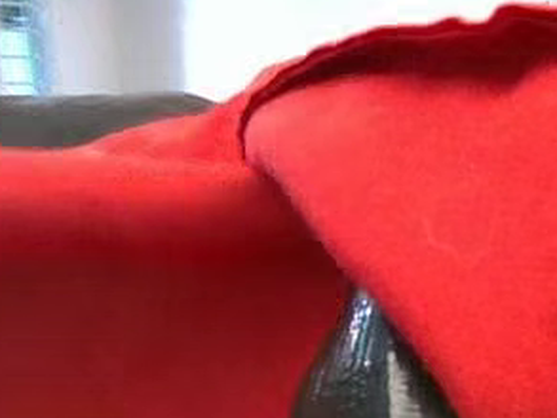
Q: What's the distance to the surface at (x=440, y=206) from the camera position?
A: It's about 6.2cm away.
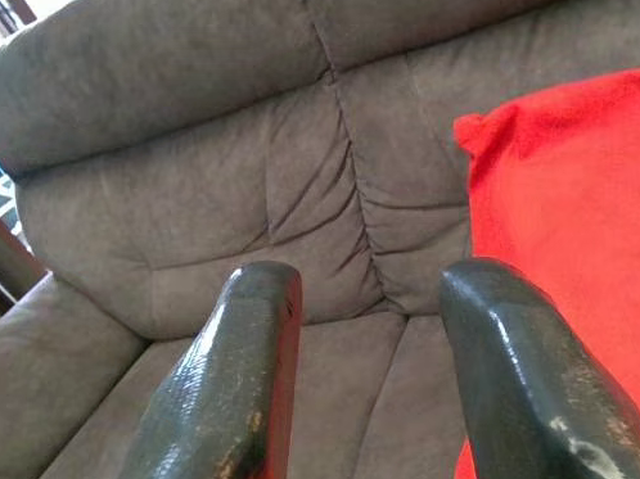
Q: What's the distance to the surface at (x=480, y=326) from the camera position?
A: It's about 7.8cm away.
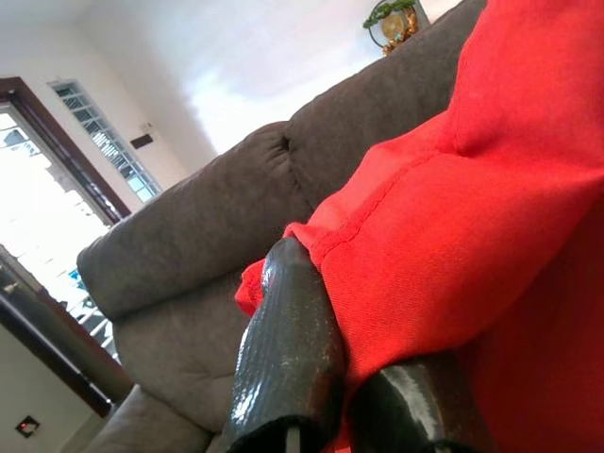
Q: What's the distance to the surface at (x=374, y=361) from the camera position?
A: It's about 5.5cm away.
